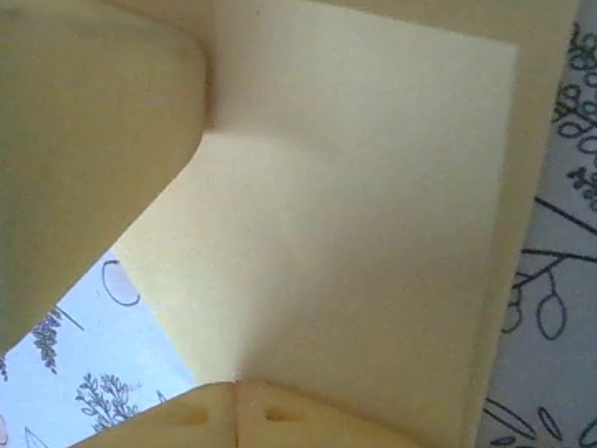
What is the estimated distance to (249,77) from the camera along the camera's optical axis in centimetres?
7.8

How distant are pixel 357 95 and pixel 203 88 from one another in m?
0.020

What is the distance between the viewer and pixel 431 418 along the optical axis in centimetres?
7.9

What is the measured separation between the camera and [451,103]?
6.6 centimetres

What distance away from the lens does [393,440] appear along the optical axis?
7.6 centimetres

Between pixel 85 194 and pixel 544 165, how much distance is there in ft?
0.146

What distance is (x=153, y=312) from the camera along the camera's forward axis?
0.333ft

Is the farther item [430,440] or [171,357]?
[171,357]

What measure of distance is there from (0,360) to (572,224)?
0.116 m

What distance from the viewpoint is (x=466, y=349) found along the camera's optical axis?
0.074 metres

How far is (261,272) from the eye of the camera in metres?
0.087

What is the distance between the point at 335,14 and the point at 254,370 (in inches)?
1.99

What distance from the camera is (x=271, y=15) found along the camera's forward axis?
7.3 centimetres

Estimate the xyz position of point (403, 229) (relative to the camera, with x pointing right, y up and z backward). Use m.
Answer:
(0.011, -0.001, -0.073)

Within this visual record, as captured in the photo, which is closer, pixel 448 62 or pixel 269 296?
pixel 448 62

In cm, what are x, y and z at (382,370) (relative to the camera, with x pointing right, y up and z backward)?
(1.0, -1.7, -8.1)

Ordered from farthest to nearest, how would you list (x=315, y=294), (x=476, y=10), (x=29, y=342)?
(x=29, y=342), (x=315, y=294), (x=476, y=10)

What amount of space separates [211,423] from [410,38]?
0.049 m

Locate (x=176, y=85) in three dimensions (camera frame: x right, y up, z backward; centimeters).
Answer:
(-1.4, 1.6, -7.3)

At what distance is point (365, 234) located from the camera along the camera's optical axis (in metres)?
0.076

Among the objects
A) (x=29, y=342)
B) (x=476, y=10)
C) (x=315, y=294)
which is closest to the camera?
(x=476, y=10)

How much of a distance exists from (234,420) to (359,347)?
0.017 m
